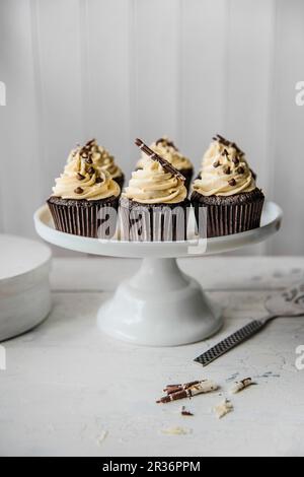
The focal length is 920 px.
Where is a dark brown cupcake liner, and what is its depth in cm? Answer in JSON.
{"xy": [153, 221], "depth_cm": 87.2}
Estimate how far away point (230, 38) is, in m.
1.137
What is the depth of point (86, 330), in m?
0.922
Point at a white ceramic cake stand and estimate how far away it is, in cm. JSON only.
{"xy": [158, 283], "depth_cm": 91.2}
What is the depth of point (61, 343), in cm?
89.3
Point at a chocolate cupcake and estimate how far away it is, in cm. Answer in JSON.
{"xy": [226, 192], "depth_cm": 89.3}
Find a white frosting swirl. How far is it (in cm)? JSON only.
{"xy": [84, 182], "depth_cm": 89.8}
